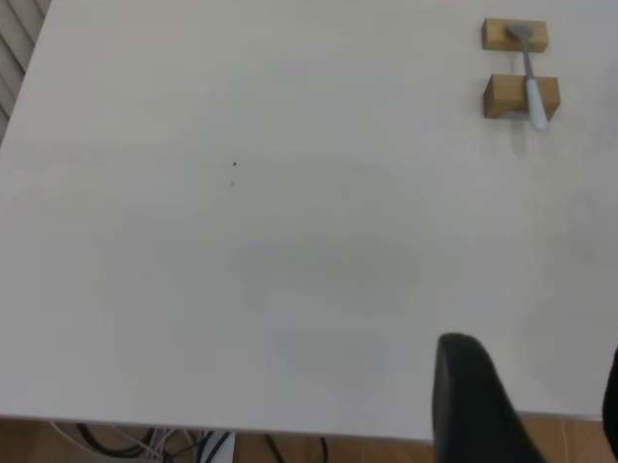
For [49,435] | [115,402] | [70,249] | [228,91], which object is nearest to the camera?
[115,402]

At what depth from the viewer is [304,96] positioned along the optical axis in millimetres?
588

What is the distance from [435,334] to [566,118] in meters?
0.254

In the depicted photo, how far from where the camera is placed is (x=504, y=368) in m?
0.466

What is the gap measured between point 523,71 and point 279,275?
0.320 metres

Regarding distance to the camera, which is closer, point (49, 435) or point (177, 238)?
point (177, 238)

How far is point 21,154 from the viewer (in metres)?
0.562

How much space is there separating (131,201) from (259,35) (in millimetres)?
221

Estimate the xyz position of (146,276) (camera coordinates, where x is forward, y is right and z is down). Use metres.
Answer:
(0.506, -0.135, 0.037)

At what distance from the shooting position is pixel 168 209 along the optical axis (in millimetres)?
534

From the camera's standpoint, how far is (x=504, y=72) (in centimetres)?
59.7

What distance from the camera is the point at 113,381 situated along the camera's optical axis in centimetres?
46.8

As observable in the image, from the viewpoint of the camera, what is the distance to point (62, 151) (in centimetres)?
56.3

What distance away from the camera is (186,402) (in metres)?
0.459

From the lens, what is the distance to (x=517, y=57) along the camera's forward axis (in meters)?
0.605

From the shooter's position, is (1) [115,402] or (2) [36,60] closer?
(1) [115,402]

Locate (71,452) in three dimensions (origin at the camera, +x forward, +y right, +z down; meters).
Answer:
(1.081, -0.422, 0.395)

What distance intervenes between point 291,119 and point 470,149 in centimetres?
17.0

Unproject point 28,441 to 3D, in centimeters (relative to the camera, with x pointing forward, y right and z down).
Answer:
(109.3, -50.4, 37.9)

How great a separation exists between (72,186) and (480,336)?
37.6 centimetres

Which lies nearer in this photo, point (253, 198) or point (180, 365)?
point (180, 365)

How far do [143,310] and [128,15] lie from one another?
32.8 centimetres

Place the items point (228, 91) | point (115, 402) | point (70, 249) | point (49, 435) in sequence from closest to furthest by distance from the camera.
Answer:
1. point (115, 402)
2. point (70, 249)
3. point (228, 91)
4. point (49, 435)
